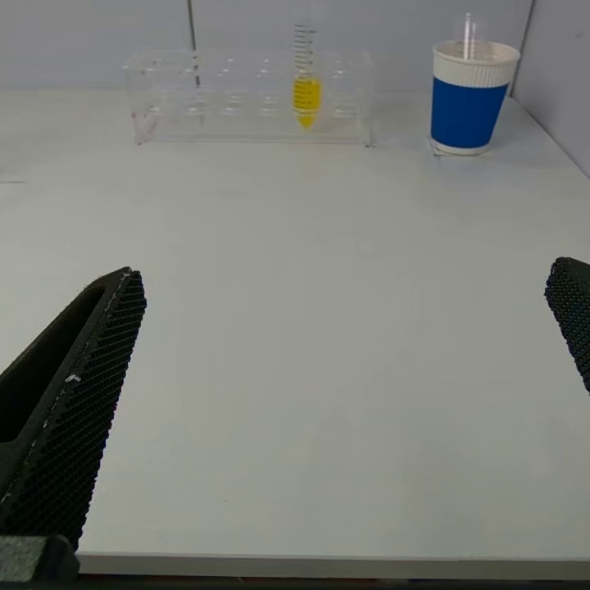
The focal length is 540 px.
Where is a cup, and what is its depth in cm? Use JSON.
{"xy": [474, 66], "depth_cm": 46.0}
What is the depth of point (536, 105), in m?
0.606
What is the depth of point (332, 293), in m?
0.348
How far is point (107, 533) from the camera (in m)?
0.219
